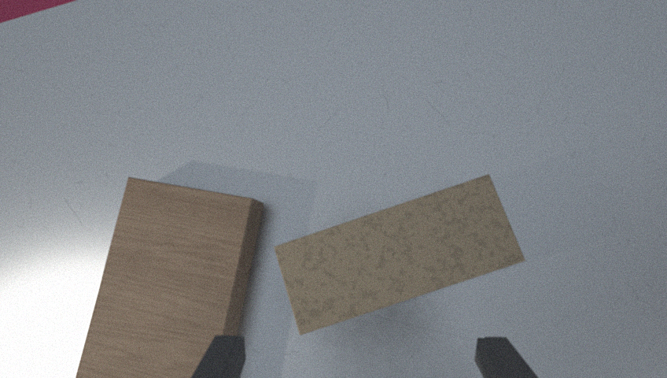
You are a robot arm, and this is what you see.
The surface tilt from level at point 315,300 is 0°.
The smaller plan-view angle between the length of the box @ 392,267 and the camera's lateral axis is 18°.
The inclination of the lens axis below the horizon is 80°.
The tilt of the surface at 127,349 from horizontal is 0°.
